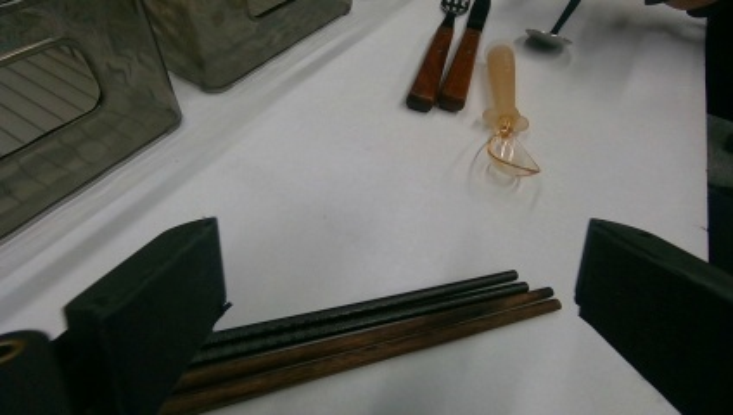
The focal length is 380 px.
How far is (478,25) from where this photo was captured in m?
0.29

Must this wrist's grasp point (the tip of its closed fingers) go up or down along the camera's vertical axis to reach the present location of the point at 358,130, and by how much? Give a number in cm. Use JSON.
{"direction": "up", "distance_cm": 5.1}

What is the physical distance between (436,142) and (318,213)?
83 millimetres

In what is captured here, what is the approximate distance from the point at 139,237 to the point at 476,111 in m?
0.20

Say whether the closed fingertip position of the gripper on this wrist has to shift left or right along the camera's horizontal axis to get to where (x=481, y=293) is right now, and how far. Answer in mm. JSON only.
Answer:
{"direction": "right", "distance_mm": 39}

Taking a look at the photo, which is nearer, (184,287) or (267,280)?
(184,287)

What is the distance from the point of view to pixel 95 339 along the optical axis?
0.05 meters

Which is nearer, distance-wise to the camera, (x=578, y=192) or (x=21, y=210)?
(x=21, y=210)

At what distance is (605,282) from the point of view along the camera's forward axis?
0.08m

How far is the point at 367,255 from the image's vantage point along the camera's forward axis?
0.17 m

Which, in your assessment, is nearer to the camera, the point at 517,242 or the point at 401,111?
the point at 517,242

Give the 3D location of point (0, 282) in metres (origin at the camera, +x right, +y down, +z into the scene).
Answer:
(-0.140, 0.029, 0.142)

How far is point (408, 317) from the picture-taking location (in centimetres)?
14.8

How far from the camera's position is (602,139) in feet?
0.76

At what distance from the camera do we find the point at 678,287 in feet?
0.21

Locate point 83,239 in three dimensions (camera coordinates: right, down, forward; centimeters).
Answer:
(-11.9, 1.3, 15.7)

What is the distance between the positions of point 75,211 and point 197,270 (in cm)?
12.9

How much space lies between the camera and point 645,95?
268 millimetres

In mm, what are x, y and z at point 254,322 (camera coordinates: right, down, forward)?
(-42, 44, 143)

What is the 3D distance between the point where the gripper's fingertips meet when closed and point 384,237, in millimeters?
59

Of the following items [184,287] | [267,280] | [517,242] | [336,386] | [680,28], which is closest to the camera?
[184,287]

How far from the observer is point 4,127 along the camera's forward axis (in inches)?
7.36

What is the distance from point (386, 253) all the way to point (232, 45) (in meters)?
0.15

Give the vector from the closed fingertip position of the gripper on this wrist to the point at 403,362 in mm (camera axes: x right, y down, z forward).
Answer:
(4, 50, 26)

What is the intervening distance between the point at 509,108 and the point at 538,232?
8.3 cm

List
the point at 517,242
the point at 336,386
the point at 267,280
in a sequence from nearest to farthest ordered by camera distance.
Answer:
the point at 336,386 < the point at 267,280 < the point at 517,242

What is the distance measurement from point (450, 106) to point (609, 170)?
0.324ft
